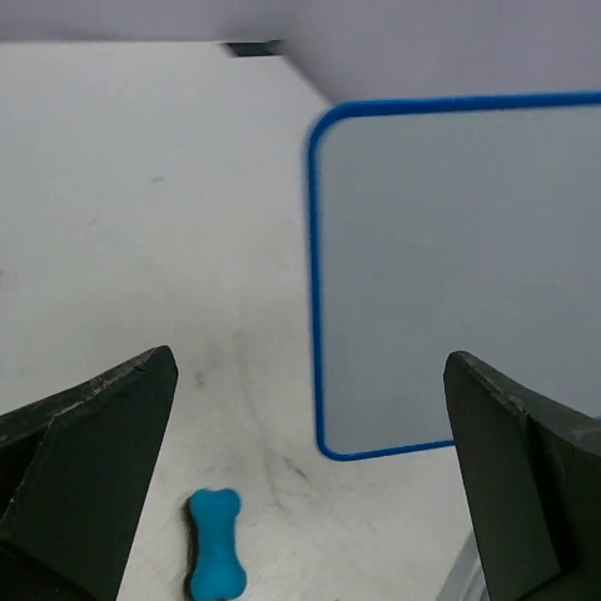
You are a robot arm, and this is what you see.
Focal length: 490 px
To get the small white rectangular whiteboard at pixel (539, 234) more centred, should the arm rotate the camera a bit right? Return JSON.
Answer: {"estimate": "yes"}
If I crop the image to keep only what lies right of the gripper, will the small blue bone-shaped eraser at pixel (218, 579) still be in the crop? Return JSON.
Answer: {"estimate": "no"}
